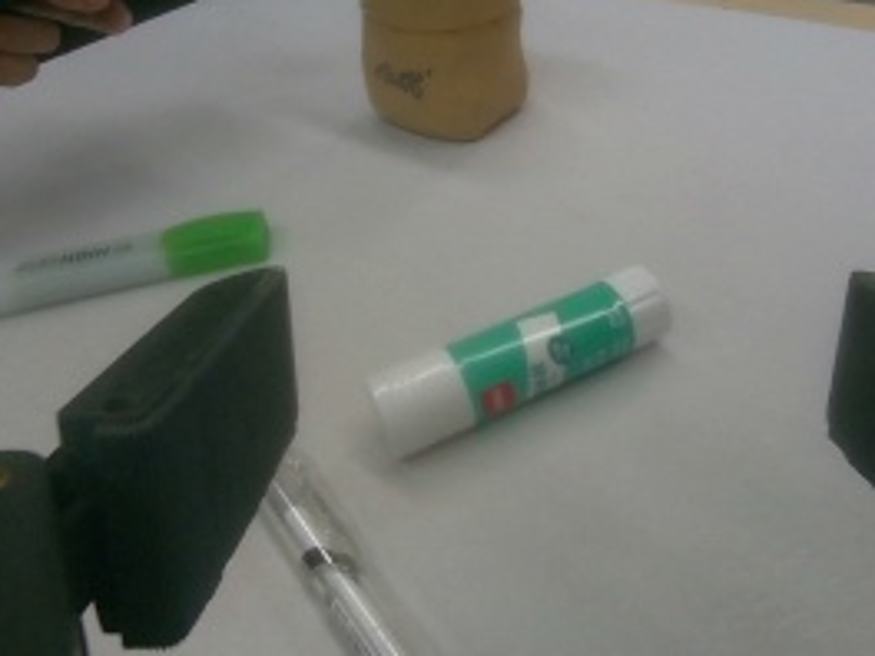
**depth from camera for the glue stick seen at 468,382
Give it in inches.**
The glue stick seen at 468,382 sits about 8.2in away.

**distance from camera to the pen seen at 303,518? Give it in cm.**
The camera is 20.3cm from the pen seen at 303,518.

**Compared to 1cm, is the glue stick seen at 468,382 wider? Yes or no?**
Yes.

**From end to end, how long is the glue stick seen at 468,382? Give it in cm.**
Roughly 9.5cm.

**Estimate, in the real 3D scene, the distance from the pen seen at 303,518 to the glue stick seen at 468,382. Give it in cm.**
Roughly 6.0cm.

